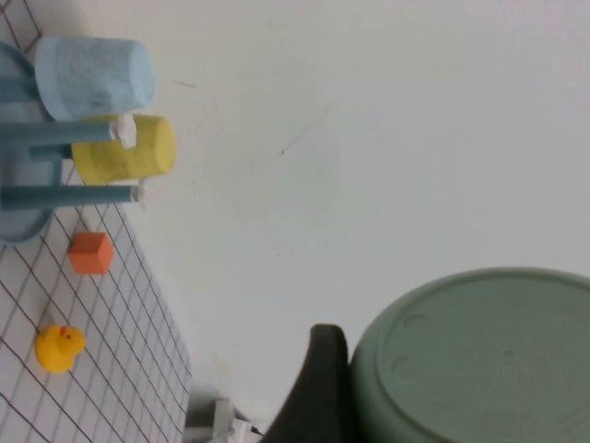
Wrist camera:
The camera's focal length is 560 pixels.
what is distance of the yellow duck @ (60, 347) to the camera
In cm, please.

Roughly 57.0 cm.

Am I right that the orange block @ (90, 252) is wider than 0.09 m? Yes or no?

no

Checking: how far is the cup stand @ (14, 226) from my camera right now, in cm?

55.1 cm, roughly.

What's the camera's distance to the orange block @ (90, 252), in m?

The camera is 0.643 m from the orange block @ (90, 252).

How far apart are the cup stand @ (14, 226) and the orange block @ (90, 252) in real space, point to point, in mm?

approx 105 mm

